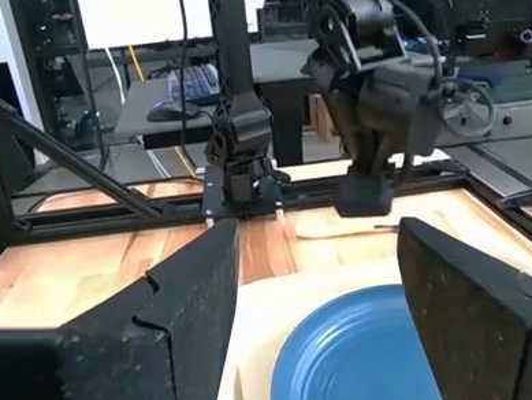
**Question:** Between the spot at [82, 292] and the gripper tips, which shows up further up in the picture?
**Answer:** the gripper tips

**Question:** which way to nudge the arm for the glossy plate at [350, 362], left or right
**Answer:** right

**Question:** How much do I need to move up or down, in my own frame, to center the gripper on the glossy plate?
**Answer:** 26.2 centimeters down

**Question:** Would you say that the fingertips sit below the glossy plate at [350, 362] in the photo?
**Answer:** no

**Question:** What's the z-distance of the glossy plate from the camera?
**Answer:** 40.4 centimeters

